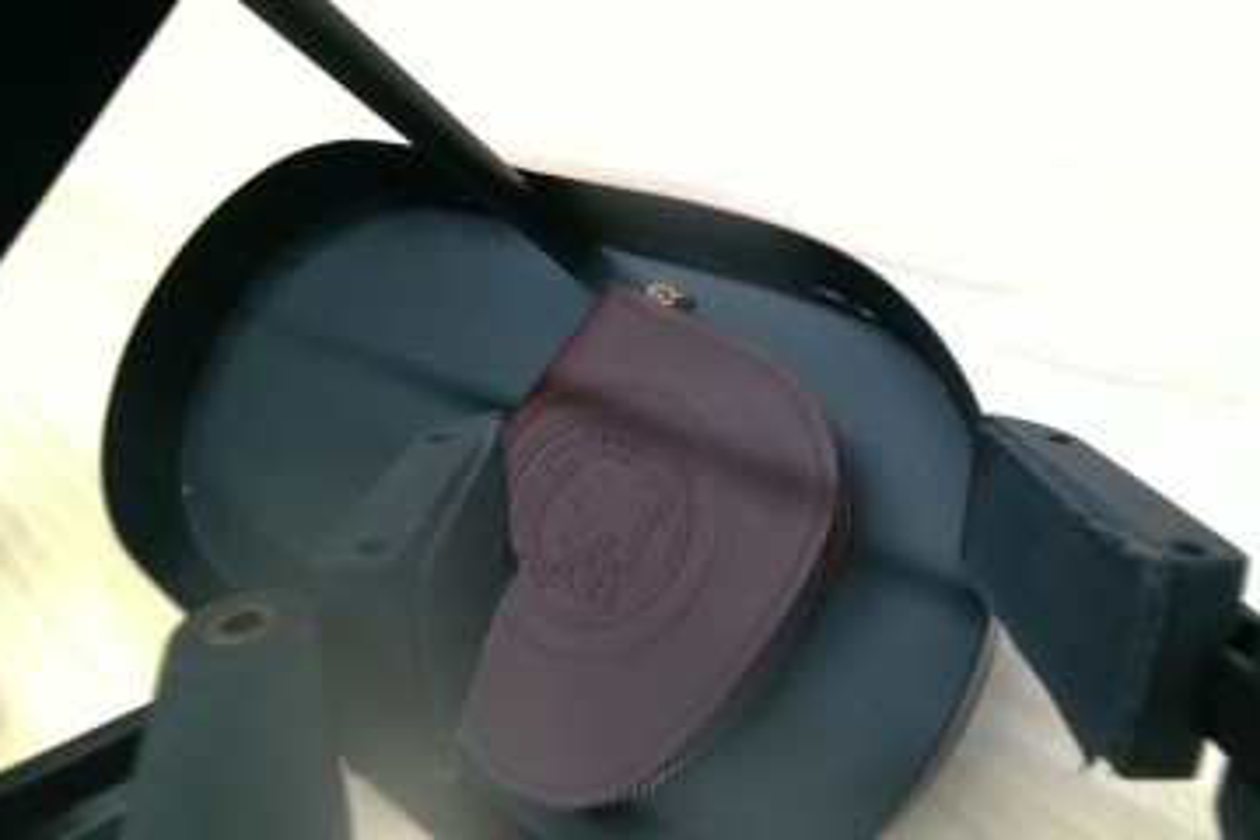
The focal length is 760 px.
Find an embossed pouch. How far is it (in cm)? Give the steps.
Location: (666, 526)
Edge pixels: (485, 762), (768, 358)
Size in pixels = sqrt((768 - 485)^2 + (762 - 358)^2) = 493 px
Actual size ≈ 10.6 cm
Depth = focal length * actual size / size in pixels = 760 * 10.6 / 493 = 16.3 cm
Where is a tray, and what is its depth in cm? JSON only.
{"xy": [281, 404], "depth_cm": 26.8}
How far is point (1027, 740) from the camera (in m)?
0.15
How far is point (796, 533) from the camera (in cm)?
14.9
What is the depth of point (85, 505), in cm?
30.0
